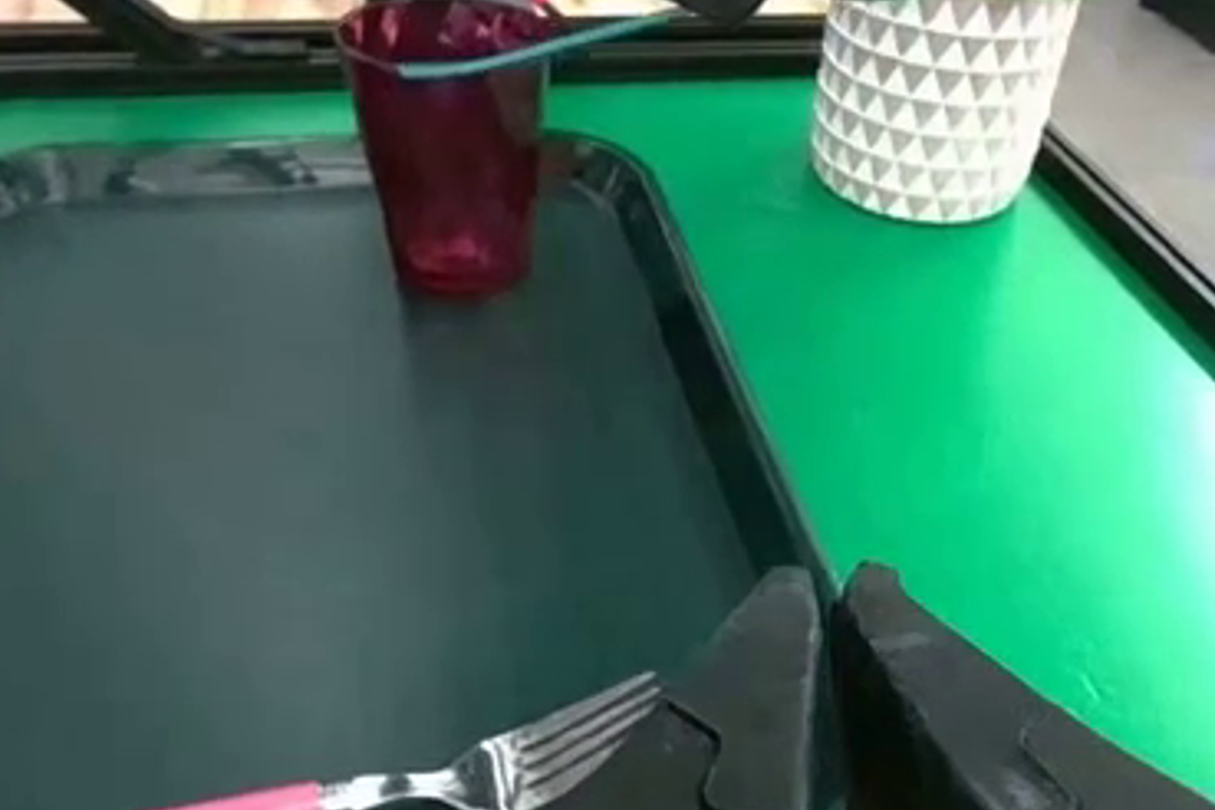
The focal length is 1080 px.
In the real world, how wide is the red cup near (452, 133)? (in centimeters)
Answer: ~7.7 centimeters.
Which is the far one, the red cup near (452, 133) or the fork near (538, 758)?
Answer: The red cup.
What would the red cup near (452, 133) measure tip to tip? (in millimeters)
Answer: ~131 millimeters.
